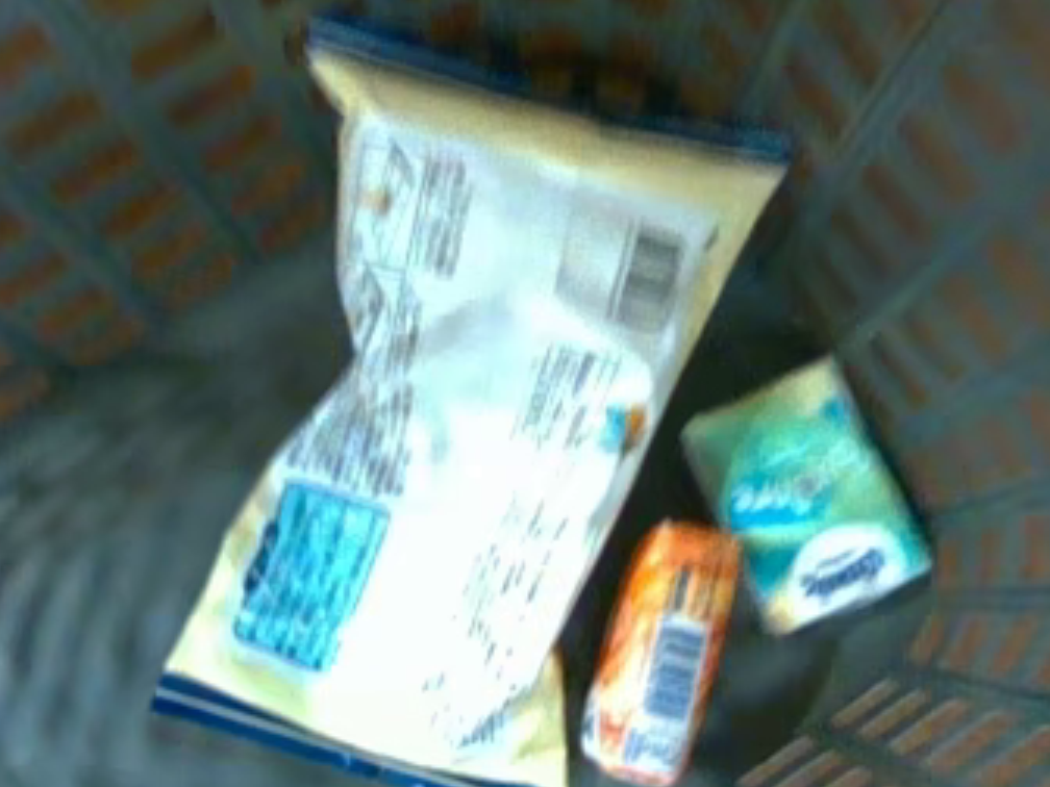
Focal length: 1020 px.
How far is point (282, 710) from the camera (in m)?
0.326
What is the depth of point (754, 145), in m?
0.290
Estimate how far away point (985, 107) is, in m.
0.212
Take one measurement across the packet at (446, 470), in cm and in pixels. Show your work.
Real span ≈ 20.1 cm
Opposite edges: (369, 755), (545, 108)
Span in the image = √((545 - 369)² + (755 - 108)²) = 671 px
